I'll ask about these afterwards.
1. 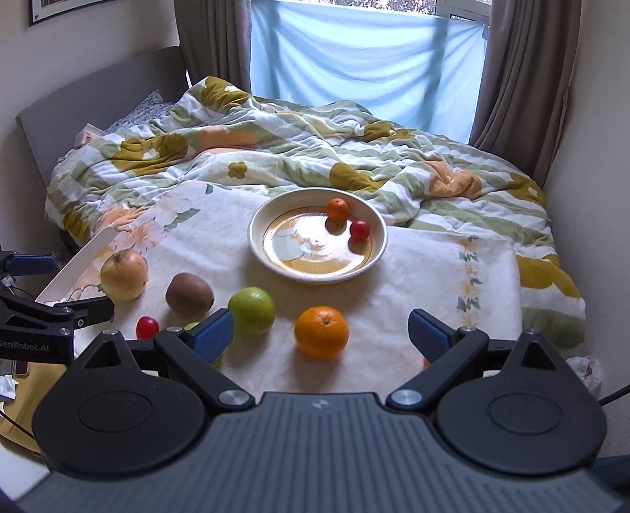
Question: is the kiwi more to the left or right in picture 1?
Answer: left

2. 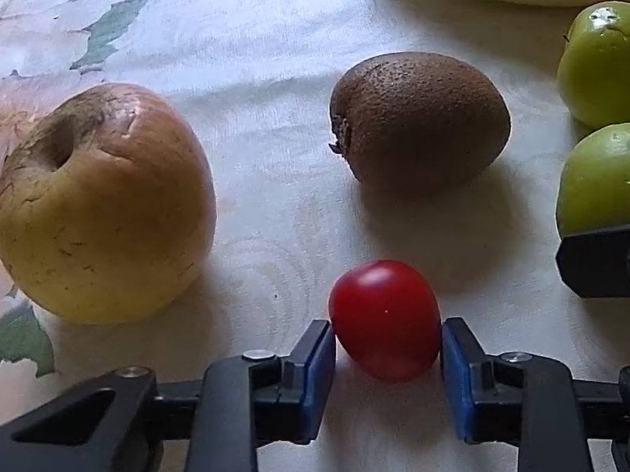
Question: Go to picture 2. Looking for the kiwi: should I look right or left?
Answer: right

